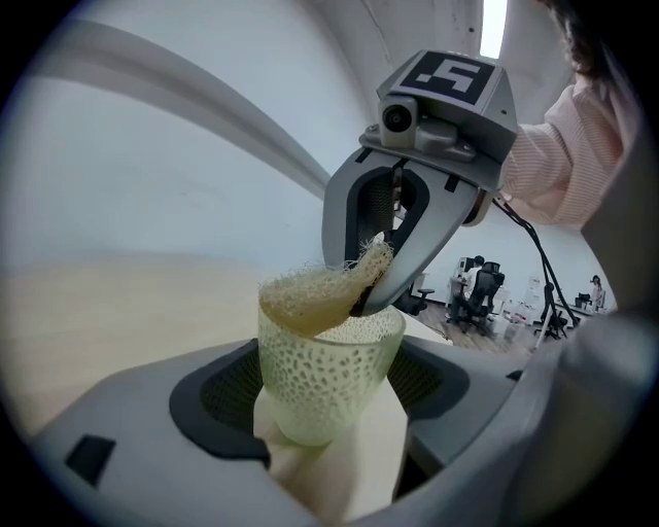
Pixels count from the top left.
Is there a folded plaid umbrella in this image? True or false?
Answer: false
Depth to the surface at x=426, y=242, please.
Answer: about 8.0 cm
Where in the image can you see the cup?
Answer: x=321, y=363
The surface at x=333, y=370 is how far from the camera?
Answer: about 6.8 cm
